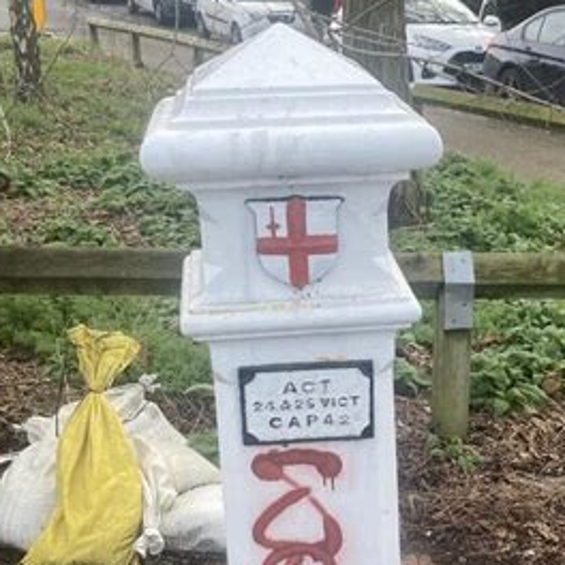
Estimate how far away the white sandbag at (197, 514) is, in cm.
381.2
